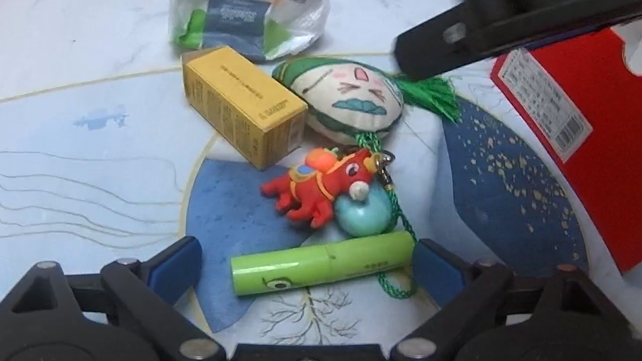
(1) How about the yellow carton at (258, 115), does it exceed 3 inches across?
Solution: Nope
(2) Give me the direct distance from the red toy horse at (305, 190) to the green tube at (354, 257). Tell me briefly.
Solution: ~1.5 inches
